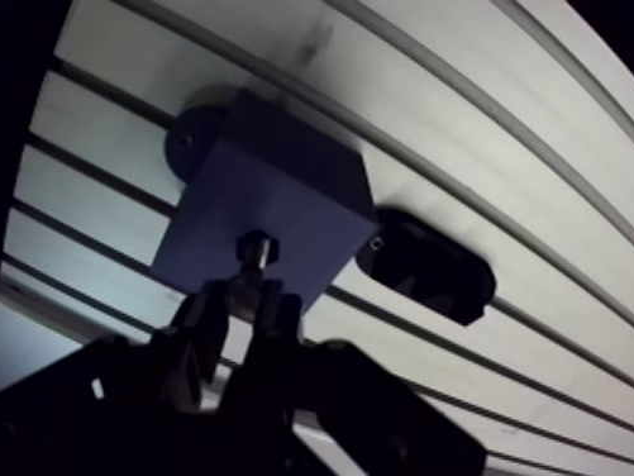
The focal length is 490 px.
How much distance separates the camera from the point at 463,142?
25.6cm

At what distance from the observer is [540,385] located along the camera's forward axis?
38.9cm

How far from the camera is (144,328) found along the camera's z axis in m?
0.332

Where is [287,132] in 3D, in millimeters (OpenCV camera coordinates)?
(-14, -49, 223)

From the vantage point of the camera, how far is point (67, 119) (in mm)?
242

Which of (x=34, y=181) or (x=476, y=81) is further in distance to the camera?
(x=34, y=181)

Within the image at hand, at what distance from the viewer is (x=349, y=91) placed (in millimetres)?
240

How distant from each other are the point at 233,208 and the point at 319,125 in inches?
3.15

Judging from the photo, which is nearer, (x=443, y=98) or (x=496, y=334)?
(x=443, y=98)

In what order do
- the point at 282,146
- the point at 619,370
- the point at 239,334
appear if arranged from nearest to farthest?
the point at 282,146, the point at 239,334, the point at 619,370

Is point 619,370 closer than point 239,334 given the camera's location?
No

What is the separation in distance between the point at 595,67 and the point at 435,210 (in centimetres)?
12.9

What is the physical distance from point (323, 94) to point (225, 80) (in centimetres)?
5.1

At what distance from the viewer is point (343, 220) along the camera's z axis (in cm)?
20.0

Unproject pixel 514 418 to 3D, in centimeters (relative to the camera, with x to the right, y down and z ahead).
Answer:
(18.4, 16.8, 40.4)

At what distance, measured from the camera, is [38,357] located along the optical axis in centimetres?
32.8

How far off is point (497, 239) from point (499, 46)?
0.402 feet

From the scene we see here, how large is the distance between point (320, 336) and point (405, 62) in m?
0.192

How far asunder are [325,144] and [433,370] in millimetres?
208

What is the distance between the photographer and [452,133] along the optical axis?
252mm

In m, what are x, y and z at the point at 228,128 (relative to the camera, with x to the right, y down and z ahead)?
(-0.036, -0.044, 0.190)

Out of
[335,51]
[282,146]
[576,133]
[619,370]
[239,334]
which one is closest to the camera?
[282,146]

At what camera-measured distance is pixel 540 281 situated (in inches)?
12.25
